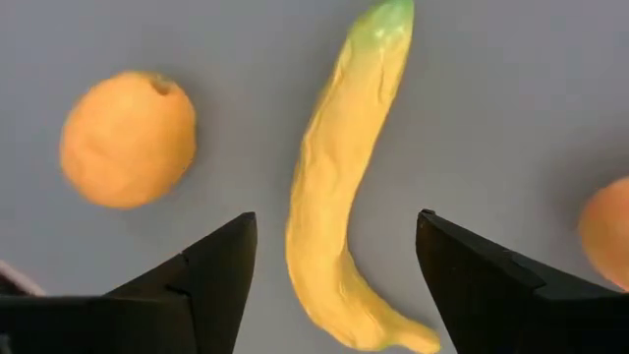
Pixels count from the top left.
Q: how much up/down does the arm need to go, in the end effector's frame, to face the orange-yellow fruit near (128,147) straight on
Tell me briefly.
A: 17 millimeters up in the wrist view.
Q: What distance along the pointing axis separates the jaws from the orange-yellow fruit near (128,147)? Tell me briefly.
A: Close to 43 millimeters.
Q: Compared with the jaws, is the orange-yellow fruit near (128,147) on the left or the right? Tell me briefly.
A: Confirmed: left.
